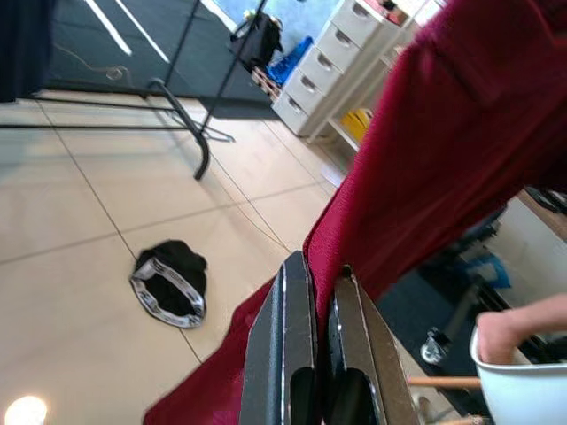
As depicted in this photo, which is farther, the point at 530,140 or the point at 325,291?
the point at 530,140

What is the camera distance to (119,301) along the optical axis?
85.8 cm

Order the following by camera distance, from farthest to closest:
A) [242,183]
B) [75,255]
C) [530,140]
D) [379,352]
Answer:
[242,183], [75,255], [530,140], [379,352]

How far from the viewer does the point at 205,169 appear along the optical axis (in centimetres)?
132.9

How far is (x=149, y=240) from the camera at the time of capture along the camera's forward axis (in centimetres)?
101.8

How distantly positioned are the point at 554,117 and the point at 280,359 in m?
0.12

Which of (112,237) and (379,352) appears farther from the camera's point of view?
(112,237)

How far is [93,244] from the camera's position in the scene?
916 mm

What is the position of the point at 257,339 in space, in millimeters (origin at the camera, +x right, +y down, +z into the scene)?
(-6, 26, 72)

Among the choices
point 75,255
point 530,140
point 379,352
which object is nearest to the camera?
point 379,352

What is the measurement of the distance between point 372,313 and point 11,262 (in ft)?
3.16

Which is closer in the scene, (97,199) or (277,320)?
(277,320)

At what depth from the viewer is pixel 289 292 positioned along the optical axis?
79mm

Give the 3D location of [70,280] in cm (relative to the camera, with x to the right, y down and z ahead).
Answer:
(-50.9, 16.7, 83.3)

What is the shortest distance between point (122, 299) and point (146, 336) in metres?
0.11

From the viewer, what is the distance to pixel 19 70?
0.73 metres

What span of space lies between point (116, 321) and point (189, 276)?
219mm

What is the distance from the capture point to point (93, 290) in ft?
2.77

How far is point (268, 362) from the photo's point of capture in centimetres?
6.7

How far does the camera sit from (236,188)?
1.41 m

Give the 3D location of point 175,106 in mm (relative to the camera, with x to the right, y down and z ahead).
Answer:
(-439, -402, 1402)

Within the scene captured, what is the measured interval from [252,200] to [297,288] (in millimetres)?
1332
